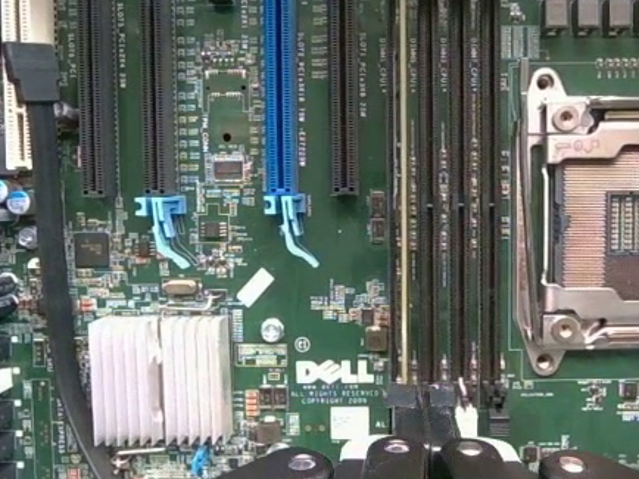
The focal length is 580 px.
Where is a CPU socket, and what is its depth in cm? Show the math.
Pixel: (629, 189)
Opposite edges: (628, 98), (630, 349)
Span in the image = √((630 - 628)² + (349 - 98)²) = 251 px
True span ≈ 8.3 cm
Depth = focal length · true span / span in the image = 580 · 8.3 / 251 = 19.2 cm
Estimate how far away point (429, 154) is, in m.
0.194
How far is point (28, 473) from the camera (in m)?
0.201
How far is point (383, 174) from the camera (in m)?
0.196
